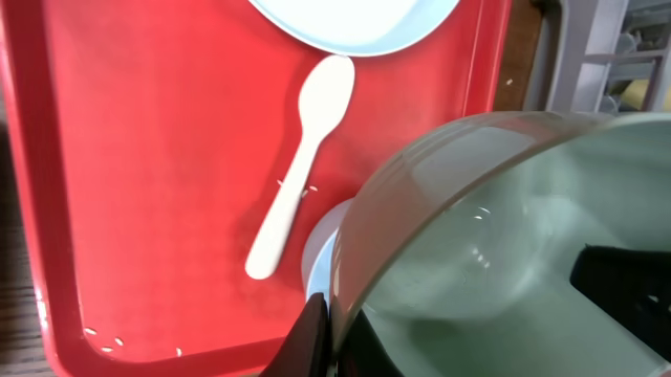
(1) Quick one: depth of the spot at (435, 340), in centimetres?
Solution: 13.5 cm
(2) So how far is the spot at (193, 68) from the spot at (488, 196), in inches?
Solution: 6.7 in
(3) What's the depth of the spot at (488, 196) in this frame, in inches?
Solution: 5.1 in
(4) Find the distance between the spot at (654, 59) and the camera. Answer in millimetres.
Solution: 207 mm
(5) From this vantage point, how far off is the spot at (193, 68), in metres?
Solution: 0.194 m
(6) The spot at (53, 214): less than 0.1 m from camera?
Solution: No
